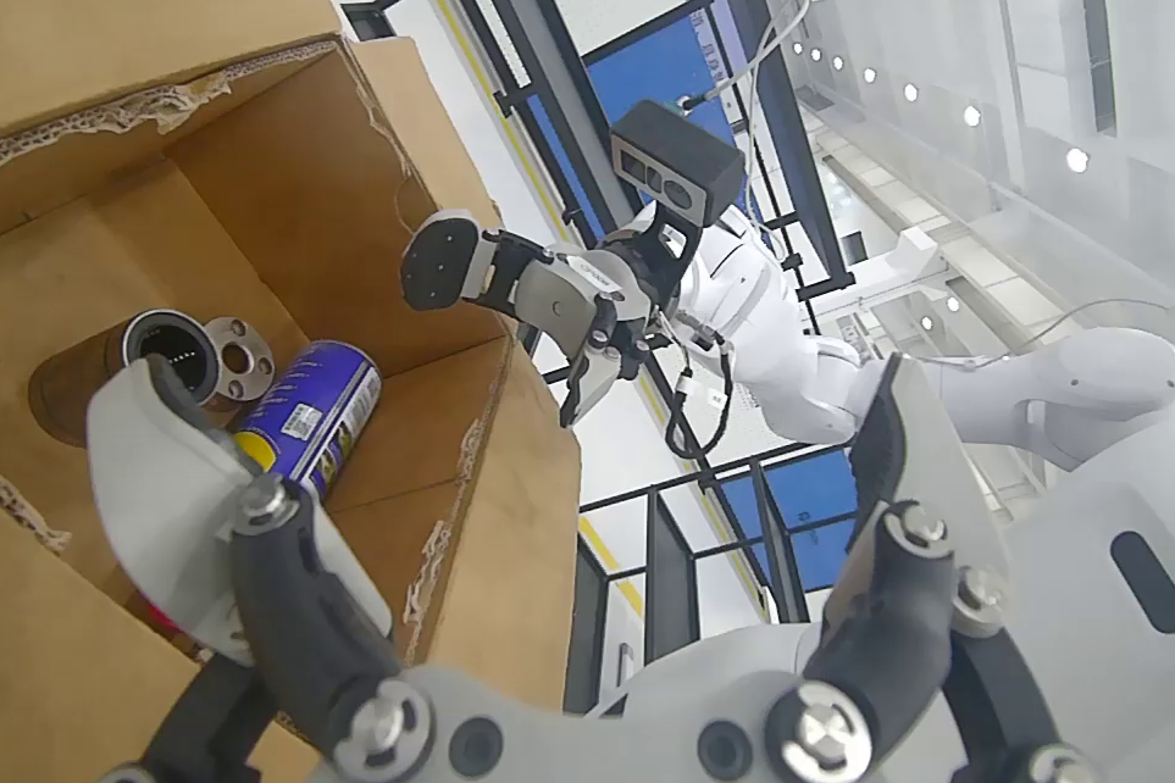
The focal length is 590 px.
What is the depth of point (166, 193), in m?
0.356
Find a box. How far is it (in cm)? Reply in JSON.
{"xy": [120, 104], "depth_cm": 18.6}
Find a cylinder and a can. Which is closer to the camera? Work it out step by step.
Cylinder: pixel (66, 381), depth: about 24.9 cm
Can: pixel (304, 426), depth: about 33.0 cm
Comparison: 24.9 < 33.0
Closer: cylinder
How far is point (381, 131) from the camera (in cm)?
35.1
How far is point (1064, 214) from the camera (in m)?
4.747
